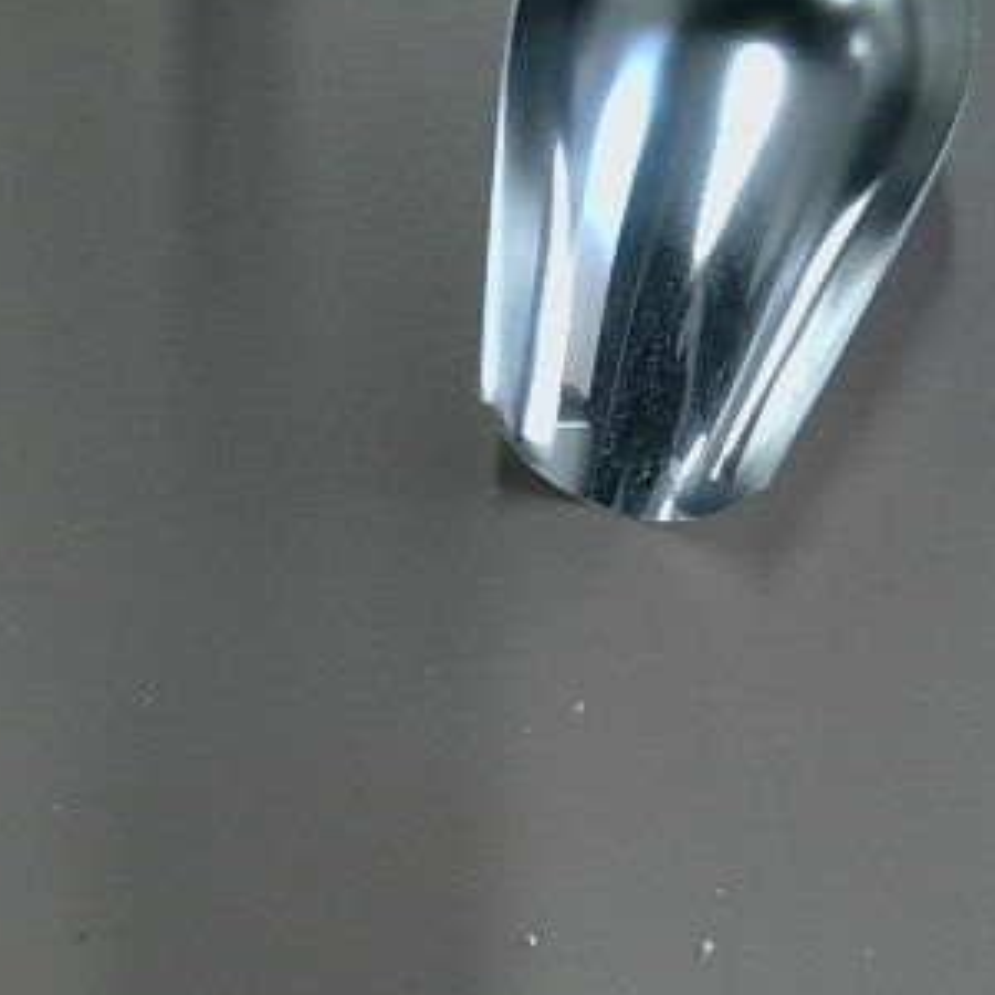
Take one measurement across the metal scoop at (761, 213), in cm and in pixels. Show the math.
Actual size ≈ 9.2 cm
Opposite edges: (488, 195), (912, 224)
Size in pixels = √((912 − 488)² + (224 − 195)²) = 425 px
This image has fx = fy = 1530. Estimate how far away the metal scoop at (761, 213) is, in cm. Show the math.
Distance from the camera = focal length × actual size ÷ size in pixels = 1530 × 9.2 ÷ 425 = 33.1 cm
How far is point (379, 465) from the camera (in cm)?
36.1
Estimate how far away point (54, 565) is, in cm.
36.3
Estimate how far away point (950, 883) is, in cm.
35.4
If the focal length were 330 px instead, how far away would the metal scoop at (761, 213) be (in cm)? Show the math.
Distance from the camera = focal length × actual size ÷ size in pixels = 330 × 9.2 ÷ 425 = 7.1 cm
